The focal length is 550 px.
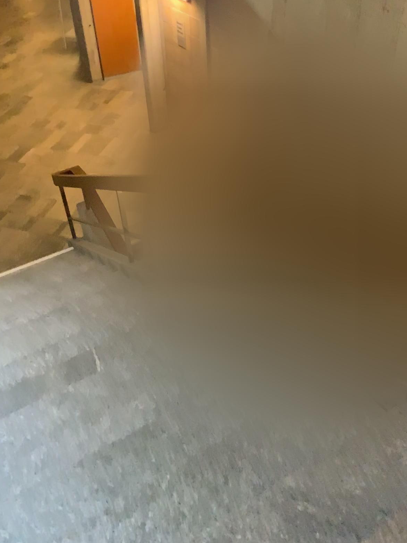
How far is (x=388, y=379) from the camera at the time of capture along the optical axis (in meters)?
2.08

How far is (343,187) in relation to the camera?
74.9 inches

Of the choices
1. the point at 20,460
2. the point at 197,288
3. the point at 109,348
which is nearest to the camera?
the point at 20,460

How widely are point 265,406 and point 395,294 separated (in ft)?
2.40

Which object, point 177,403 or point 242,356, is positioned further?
point 242,356

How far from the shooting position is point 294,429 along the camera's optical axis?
2.11m

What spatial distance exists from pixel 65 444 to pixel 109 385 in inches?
18.7

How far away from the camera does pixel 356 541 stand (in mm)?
1577

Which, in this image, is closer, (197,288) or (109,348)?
(109,348)

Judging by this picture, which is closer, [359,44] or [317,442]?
[359,44]

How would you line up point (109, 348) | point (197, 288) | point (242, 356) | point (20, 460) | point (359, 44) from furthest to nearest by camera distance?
point (197, 288) → point (109, 348) → point (242, 356) → point (20, 460) → point (359, 44)

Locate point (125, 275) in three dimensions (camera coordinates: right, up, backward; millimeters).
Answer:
(-647, -36, -4565)

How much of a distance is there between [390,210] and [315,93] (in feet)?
2.11

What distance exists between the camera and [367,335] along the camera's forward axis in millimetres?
2245

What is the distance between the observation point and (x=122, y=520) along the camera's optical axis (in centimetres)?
188

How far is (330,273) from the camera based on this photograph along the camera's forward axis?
2292mm

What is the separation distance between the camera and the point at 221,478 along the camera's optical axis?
196cm

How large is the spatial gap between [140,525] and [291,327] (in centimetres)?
117

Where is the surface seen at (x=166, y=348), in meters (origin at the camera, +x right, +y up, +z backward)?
(-0.20, -0.43, -3.08)

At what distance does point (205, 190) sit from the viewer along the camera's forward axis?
2610 mm

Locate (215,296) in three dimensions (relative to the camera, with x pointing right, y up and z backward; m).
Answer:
(0.08, -0.16, -3.49)

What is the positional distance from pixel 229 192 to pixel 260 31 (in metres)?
0.69

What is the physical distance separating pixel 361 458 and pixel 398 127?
1109 millimetres
